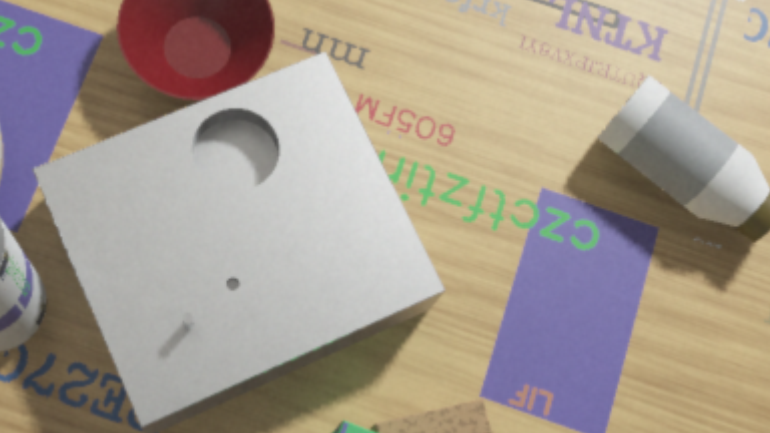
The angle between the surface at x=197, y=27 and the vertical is 88°.
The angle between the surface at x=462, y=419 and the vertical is 90°.
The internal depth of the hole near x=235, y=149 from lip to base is 1.7 cm.
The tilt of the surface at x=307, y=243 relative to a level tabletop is 0°.
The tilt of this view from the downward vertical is 18°.
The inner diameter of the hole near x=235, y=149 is 4.7 cm.
